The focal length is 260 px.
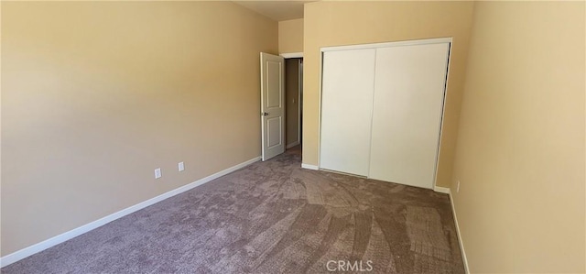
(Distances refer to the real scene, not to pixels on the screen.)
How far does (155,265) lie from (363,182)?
2.62 m

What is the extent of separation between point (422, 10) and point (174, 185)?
365 centimetres

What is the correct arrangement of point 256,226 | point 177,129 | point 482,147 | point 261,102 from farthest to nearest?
1. point 261,102
2. point 177,129
3. point 256,226
4. point 482,147

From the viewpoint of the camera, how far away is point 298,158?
15.9 ft

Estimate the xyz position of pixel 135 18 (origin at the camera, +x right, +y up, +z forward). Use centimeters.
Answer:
(-156, 116, 257)

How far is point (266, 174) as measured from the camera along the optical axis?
393cm

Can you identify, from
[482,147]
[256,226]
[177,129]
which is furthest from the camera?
[177,129]

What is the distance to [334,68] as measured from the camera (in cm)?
372

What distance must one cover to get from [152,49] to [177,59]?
1.03 ft

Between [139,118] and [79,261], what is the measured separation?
1.35m

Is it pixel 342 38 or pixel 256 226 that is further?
pixel 342 38

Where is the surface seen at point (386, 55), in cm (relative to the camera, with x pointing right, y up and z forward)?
(120, 104, 334)

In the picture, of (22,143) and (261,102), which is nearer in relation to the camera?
(22,143)

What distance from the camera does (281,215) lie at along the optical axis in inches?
105

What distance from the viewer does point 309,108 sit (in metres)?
4.02

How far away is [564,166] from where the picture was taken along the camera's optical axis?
803mm

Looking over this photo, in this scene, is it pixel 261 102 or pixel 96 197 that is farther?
pixel 261 102

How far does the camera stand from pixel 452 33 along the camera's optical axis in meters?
2.96

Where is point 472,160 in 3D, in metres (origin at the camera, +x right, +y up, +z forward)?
(1.45, -0.19, 2.12)

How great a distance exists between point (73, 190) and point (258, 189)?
184cm

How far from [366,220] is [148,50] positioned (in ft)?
9.27

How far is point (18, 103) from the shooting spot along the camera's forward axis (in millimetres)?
1911

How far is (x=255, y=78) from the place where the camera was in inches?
170
